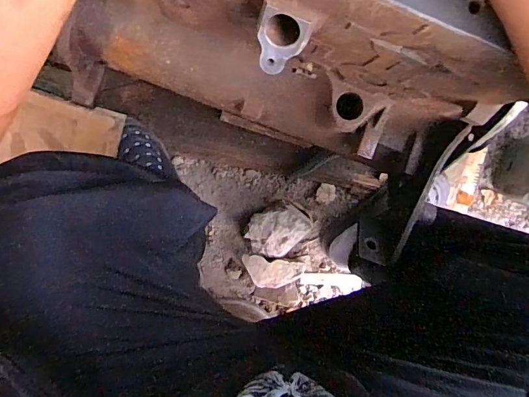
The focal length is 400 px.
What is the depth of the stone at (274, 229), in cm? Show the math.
Edge pixels: (252, 253), (302, 210)
Real size ≈ 12.5 cm
Size in the image = √((302 - 252)² + (253 - 210)²) = 66 px
Depth = focal length · real size / size in the image = 400 · 12.5 / 66 = 75.8 cm
